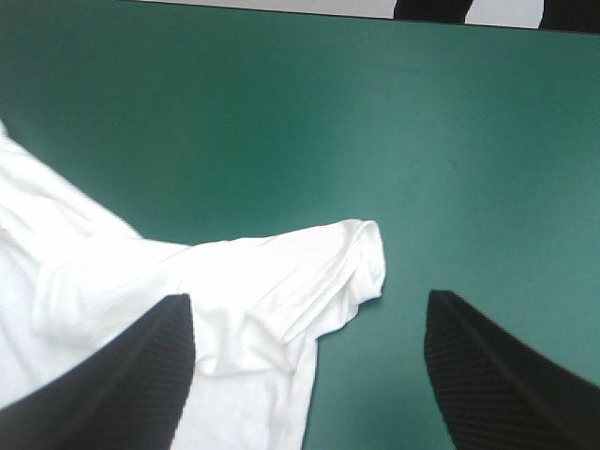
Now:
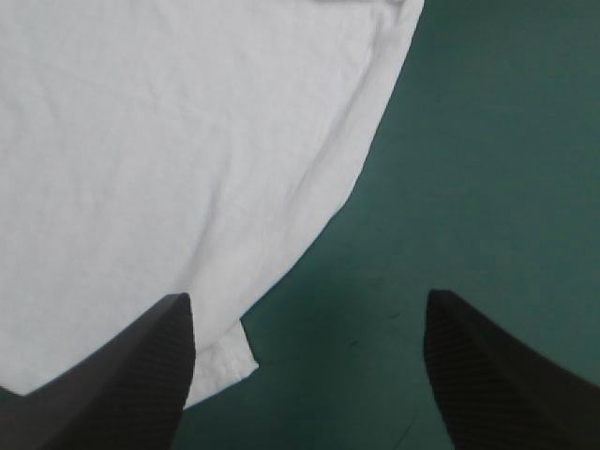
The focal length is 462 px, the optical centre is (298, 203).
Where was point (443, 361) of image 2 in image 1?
on the gripper
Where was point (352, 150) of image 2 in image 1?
out of view
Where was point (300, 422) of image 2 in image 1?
out of view
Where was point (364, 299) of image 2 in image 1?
out of view
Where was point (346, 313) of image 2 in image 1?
out of view
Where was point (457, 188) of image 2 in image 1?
out of view
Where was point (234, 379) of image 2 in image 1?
out of view
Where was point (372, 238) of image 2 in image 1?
out of view
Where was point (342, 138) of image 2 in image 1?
out of view
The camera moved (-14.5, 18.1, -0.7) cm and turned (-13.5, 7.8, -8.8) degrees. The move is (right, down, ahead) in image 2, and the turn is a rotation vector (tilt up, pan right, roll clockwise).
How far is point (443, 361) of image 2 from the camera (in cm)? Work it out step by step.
In image 1: it moves with the camera, so can't triangulate
Depth by eye ≈ 10.7 cm
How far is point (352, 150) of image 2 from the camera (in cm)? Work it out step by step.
In image 1: out of view, so can't triangulate
Depth by eye ≈ 30.7 cm
